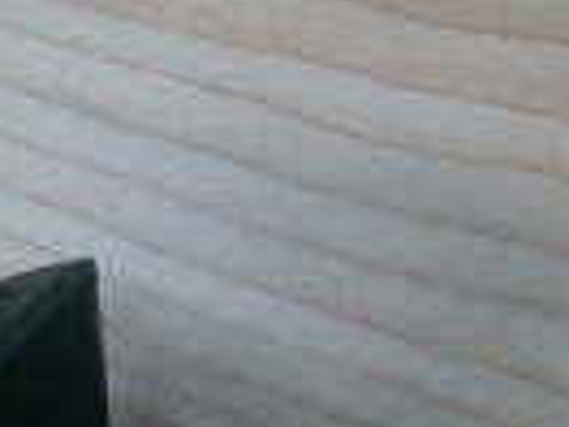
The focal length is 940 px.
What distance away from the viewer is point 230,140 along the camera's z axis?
125 millimetres

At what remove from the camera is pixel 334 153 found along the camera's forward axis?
4.81 inches

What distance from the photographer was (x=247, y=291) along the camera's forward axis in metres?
0.113

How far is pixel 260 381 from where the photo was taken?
0.107 meters

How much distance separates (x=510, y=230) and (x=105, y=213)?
51mm

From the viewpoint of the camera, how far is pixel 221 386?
0.107 metres

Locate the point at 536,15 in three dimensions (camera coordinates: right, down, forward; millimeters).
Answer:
(36, -28, 131)

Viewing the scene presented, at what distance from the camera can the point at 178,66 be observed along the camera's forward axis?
0.432ft

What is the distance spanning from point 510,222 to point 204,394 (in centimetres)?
4.3

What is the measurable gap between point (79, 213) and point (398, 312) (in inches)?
1.66

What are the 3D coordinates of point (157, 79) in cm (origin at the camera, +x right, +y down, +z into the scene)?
(-1.7, -1.8, 13.1)

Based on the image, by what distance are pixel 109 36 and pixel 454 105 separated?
0.049 metres

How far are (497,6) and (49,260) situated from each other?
0.229 ft

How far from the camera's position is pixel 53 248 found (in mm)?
119

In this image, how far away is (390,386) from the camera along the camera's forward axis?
0.345 ft

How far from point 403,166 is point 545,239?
2.0cm

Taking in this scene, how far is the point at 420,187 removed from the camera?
11.8 centimetres

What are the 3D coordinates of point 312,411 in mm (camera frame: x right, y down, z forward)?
(3, 22, 105)
